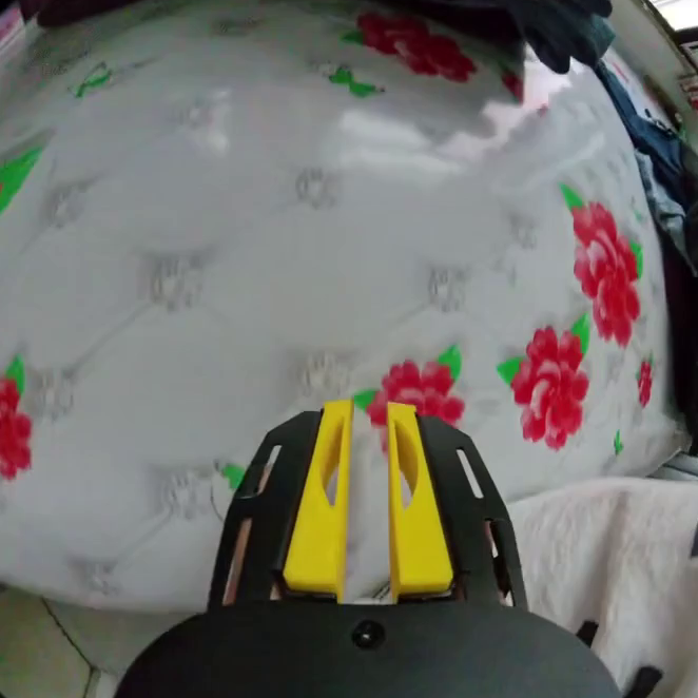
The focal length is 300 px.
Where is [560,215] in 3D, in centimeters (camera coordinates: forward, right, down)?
(30.8, 26.5, -18.7)

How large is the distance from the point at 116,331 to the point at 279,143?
0.650 ft

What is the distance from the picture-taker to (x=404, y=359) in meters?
0.244

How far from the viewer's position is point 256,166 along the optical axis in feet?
0.719

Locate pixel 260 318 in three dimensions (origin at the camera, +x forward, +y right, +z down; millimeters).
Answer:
(216, -65, -23)

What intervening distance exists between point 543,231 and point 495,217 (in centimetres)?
8.0

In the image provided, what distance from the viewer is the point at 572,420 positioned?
0.989 feet

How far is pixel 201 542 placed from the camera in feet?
0.624

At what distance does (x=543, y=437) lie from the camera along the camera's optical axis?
28.6cm

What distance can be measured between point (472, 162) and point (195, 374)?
1.097 ft

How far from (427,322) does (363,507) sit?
171 millimetres

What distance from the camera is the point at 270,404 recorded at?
0.215 meters

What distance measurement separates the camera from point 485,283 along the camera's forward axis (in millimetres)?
269

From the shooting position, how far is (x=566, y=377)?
299mm

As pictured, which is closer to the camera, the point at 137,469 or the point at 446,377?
the point at 137,469

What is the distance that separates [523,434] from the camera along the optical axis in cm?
27.8

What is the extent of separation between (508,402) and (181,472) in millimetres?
308

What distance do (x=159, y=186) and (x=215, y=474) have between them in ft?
0.770

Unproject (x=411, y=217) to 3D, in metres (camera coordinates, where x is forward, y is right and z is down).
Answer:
(0.252, 0.053, -0.119)

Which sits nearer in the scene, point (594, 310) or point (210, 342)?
point (210, 342)
